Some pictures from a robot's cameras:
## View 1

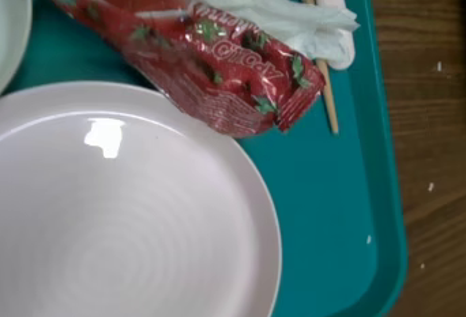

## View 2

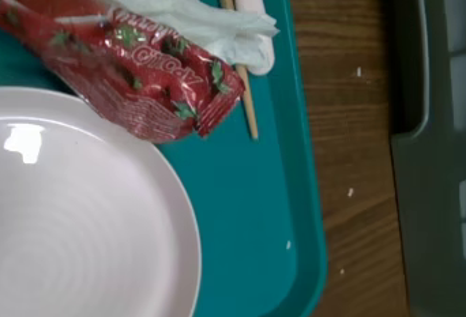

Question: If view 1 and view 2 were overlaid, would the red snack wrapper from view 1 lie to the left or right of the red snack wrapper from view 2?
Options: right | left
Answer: right

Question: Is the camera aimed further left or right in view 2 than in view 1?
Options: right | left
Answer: right

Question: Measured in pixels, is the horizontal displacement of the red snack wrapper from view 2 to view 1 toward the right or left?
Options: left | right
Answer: right

